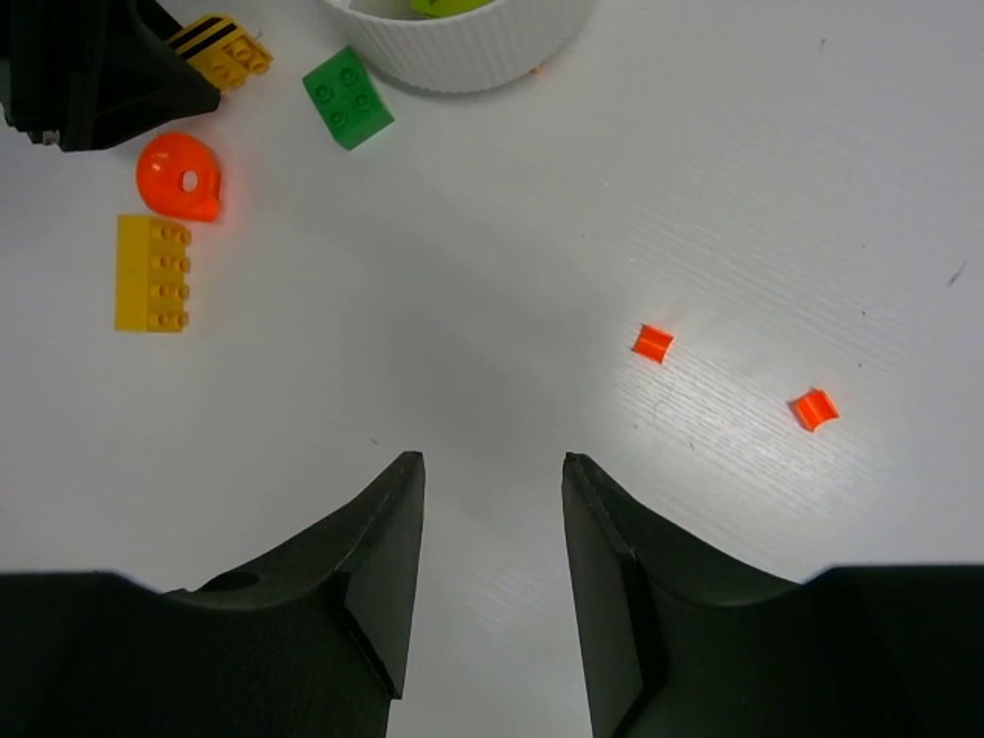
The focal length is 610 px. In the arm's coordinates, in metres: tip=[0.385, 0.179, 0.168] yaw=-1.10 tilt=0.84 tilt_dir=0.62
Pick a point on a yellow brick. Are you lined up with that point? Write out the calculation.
Yellow brick: at (151, 245)
Going straight down, the gripper lands at: (547, 406)
Error right in the picture: about -0.214 m
Error up in the picture: about 0.089 m
Picture right, in the arm's axes = (cos(yaw), sin(yaw)) = (cos(-1.10), sin(-1.10)) = (0.454, -0.891)
Picture up, in the arm's axes = (-sin(yaw), cos(yaw)) = (0.891, 0.454)
Move = error right * picture right + error up * picture up = -0.214 * (0.454, -0.891) + 0.089 * (0.891, 0.454) = (-0.018, 0.231) m
Goal = tip + move = (0.385, 0.179) + (-0.018, 0.231) = (0.367, 0.410) m
Distance to move = sqrt((-0.018)^2 + 0.231^2) = 0.232 m
Lined up (within 0.02 m)? 0.232 >= 0.02, so no
